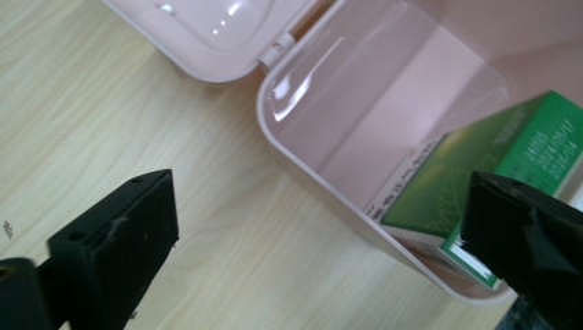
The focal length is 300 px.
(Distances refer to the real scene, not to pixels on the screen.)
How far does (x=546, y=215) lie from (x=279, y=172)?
213mm

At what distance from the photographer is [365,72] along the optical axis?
28.1 centimetres

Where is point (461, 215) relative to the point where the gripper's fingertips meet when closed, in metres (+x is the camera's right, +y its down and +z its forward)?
(0.065, 0.016, 0.019)

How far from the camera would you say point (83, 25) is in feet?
0.898

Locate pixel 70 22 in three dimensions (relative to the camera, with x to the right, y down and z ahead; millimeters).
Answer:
(-203, -131, 273)

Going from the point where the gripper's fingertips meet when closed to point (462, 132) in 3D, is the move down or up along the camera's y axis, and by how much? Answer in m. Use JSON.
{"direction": "up", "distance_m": 0.027}

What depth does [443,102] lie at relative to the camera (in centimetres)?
28.1

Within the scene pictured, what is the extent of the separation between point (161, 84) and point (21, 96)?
0.124m

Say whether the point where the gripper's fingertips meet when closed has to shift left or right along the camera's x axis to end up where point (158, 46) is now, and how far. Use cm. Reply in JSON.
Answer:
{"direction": "left", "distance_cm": 8.2}

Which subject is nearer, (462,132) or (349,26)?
(462,132)

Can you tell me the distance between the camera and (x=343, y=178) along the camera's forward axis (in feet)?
0.885

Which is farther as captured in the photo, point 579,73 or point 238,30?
point 579,73

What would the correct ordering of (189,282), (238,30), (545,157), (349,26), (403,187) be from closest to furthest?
(545,157) → (238,30) → (403,187) → (189,282) → (349,26)

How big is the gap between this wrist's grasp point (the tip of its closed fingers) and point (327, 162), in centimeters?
15.9

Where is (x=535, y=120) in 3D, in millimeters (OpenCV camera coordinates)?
(110, -20, 132)

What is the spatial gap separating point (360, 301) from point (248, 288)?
99mm

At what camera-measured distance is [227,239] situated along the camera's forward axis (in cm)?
26.0

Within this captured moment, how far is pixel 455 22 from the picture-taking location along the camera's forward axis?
10.92 inches

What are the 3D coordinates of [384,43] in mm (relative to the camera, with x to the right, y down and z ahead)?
(91, -116, 285)

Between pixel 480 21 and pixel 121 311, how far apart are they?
1.067ft

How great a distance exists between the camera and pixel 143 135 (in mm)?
266

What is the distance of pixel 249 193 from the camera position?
0.265 metres

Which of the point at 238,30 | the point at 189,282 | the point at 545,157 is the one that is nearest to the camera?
the point at 545,157

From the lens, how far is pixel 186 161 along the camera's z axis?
265 mm

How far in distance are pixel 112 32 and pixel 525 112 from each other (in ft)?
1.062

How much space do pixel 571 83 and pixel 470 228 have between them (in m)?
0.235

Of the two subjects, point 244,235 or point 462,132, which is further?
point 244,235
